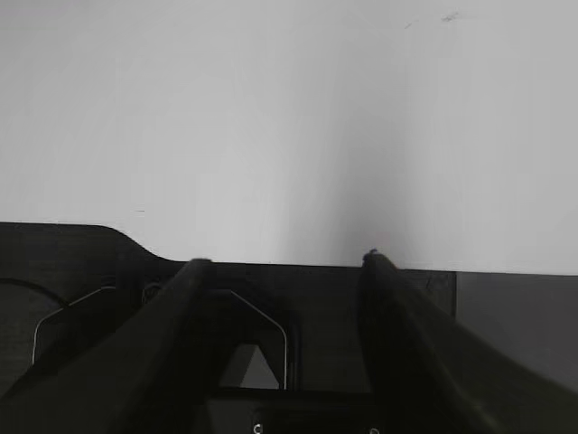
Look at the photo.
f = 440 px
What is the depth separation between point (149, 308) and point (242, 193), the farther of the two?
219mm.
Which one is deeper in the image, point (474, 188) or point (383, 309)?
Point (474, 188).
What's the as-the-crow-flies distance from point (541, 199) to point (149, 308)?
285mm.
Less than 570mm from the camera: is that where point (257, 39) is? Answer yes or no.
Yes.
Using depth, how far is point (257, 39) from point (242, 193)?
111mm.
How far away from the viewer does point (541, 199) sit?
296mm.
